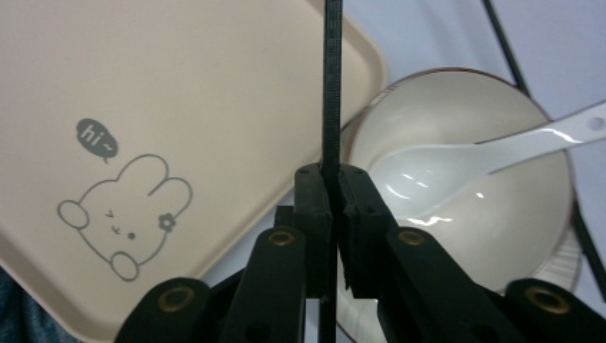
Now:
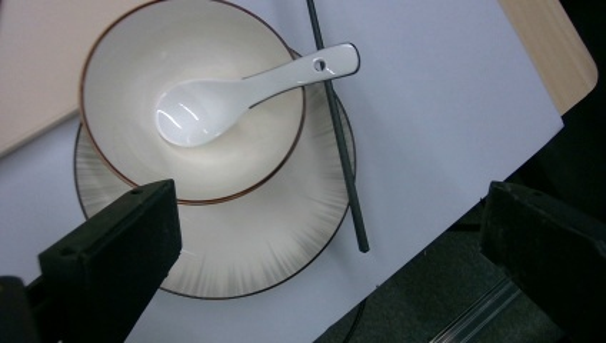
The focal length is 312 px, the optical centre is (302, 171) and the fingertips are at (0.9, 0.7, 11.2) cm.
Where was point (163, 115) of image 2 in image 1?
[383, 185]
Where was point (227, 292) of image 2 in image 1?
out of view
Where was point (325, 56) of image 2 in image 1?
[600, 114]
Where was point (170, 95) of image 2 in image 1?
[382, 165]
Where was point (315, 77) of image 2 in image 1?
[590, 137]
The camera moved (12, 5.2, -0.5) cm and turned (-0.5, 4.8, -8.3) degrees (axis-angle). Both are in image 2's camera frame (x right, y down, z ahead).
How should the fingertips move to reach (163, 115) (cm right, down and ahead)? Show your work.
Match in image 1: (383, 185)
Lens distortion: small
Without the rotation = (383, 185) rotated by (0.5, -4.8, 8.3) degrees = (353, 192)
Shift in x = 353 - 163 = 190 px
Pixels from centre = 353 - 302 = 51 px
Depth = (focal length * move right - pixels from centre * move ahead) / shift = (312 * 12 - 51 * (-0.5)) / 190 = (3744 - (-25.5)) / 190 = 3769.5 / 190 = 19.8 cm
Right of the camera = (x - centre x) * depth / focal length = (163 - 302) * 19.8 / 312 = -8.8 cm
Down from the camera = (y - centre y) * depth / focal length = (115 - 171) * 19.8 / 312 = -3.6 cm
From the fingertips = (right, down, depth) - fingertips = (-8.8, -3.6, 19.8) - (0.9, 0.7, 11.2) = (-9.7, -4.3, 8.6) cm
Would closing now pinch that exact spot? no
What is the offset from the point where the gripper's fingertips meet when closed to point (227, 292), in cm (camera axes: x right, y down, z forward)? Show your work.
Match in image 1: out of view, so can't triangulate
Depth: about 20.6 cm
Right of the camera = (x - centre x) * depth / focal length = (227 - 302) * 20.6 / 312 = -5.0 cm
Down from the camera = (y - centre y) * depth / focal length = (292 - 171) * 20.6 / 312 = 8.0 cm
From the fingertips = (right, down, depth) - fingertips = (-5.0, 8.0, 20.6) - (0.9, 0.7, 11.2) = (-5.9, 7.3, 9.4) cm
Would closing now pinch that exact spot? no
